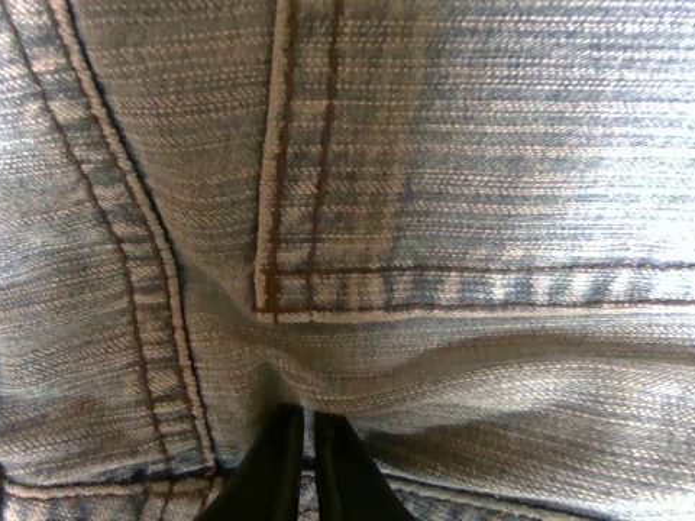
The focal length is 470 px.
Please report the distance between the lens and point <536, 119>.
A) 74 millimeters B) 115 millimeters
A)
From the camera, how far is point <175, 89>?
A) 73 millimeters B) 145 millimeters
A)
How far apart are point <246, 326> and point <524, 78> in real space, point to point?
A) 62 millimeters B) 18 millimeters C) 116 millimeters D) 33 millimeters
A)
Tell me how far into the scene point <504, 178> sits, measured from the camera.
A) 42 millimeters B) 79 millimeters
B)
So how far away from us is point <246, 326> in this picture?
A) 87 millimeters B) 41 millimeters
A)
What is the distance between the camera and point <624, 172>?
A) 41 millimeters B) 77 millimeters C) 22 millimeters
B)
